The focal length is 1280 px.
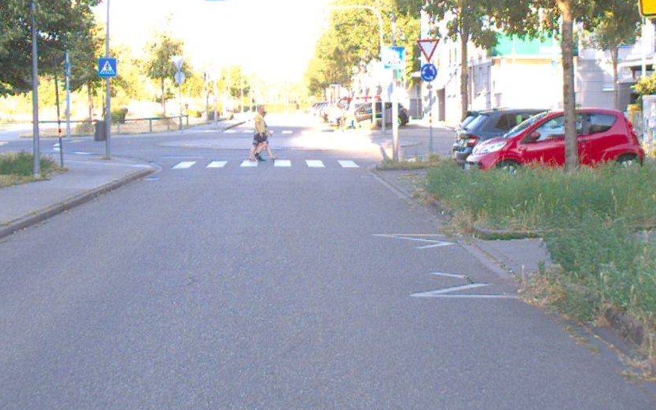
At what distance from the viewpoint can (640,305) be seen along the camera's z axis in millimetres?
8766

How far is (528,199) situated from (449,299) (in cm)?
637

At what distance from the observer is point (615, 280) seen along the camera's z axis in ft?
31.5

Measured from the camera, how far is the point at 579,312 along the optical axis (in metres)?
9.76

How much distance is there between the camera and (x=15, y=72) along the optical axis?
29.3 m

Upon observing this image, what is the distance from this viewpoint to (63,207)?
21.1 metres

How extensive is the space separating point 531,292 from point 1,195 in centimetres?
1357

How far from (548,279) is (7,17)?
1880 centimetres

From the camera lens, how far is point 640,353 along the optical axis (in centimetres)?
819

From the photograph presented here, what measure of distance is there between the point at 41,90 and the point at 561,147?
11463mm

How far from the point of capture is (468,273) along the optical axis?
12.2 metres

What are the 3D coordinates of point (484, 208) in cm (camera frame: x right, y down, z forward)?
(204, 4, 1683)

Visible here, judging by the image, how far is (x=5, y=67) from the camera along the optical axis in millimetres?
28175

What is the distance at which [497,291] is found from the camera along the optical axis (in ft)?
36.3

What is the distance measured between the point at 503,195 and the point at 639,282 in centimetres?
783

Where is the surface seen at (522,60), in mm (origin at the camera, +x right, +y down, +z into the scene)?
(10090, -7088, 65963)

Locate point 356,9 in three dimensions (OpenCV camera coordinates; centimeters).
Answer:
(154, -999, 6852)
